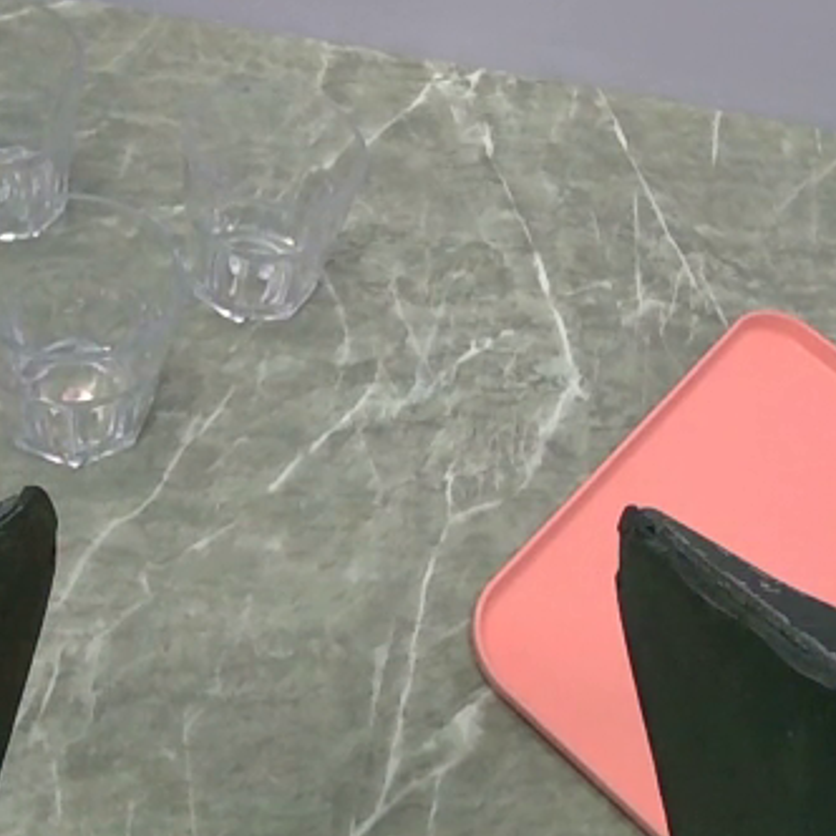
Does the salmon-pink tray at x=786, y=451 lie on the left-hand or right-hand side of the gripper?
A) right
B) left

A) right

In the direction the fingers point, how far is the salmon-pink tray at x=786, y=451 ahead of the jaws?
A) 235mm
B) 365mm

A) 235mm

